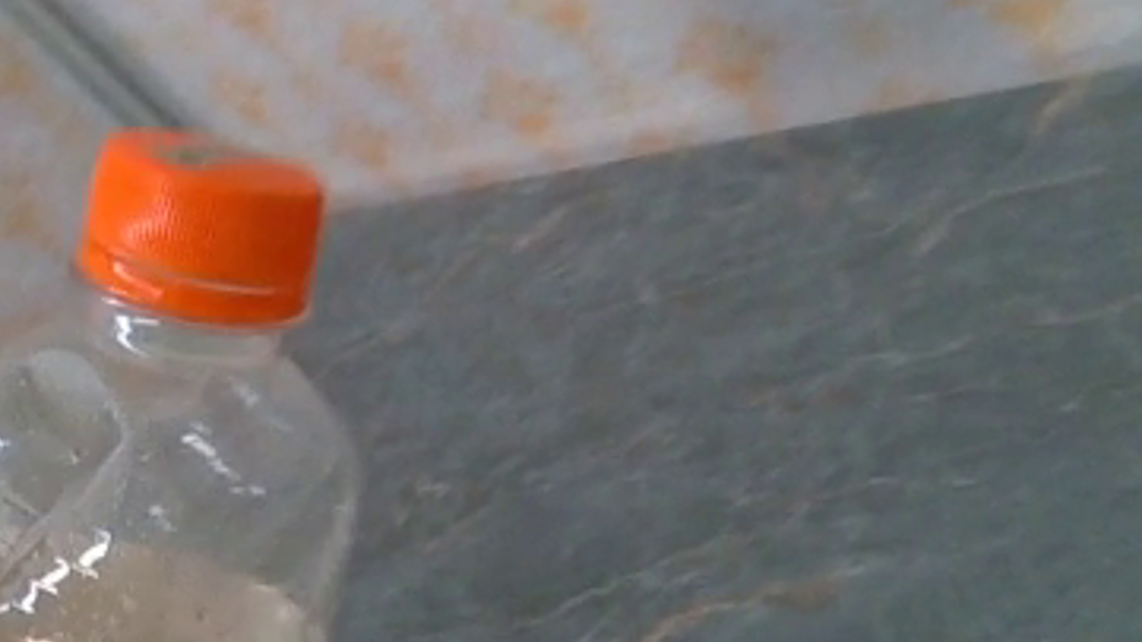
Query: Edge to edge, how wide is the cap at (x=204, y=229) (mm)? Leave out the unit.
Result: 29
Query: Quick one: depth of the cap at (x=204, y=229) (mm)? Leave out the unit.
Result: 153
